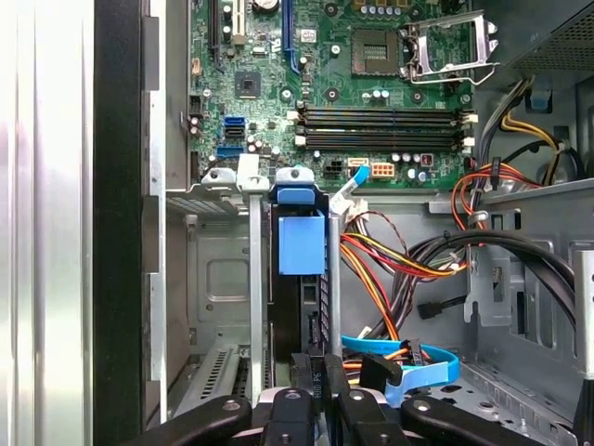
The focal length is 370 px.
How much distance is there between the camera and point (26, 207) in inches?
12.37

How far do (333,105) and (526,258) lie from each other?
0.626ft

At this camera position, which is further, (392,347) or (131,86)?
(392,347)

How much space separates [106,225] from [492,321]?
0.27m

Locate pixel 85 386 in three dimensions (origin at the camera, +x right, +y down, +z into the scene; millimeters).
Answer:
(-183, 138, 314)

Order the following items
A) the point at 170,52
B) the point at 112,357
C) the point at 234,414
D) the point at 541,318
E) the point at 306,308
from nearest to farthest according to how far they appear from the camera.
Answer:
the point at 234,414, the point at 112,357, the point at 306,308, the point at 170,52, the point at 541,318

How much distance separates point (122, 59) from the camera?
15.0 cm

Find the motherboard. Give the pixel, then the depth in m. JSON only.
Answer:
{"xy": [371, 84], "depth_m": 0.321}

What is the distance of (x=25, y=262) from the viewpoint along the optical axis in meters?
0.31

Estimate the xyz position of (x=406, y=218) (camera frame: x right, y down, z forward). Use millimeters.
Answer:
(99, -8, 331)

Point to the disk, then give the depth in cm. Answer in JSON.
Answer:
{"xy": [295, 317], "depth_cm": 17.2}

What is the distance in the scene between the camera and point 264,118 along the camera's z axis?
313mm

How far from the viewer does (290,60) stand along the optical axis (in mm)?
316

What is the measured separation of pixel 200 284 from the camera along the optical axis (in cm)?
31.8

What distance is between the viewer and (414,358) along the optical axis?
191 mm

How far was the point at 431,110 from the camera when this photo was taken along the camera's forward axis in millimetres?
317

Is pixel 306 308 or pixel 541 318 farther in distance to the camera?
pixel 541 318

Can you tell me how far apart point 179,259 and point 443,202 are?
0.762 ft

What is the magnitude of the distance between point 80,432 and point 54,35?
1.135 ft
